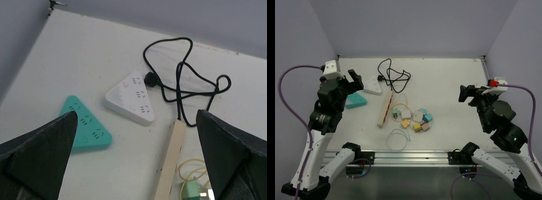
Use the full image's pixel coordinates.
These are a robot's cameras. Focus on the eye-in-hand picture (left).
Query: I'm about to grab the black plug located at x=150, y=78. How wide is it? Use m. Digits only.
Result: 0.039
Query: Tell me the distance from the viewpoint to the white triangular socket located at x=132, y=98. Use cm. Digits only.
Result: 50.8
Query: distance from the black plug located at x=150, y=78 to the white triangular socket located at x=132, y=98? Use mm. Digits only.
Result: 83
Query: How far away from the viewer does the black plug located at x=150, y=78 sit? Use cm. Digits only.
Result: 55.7
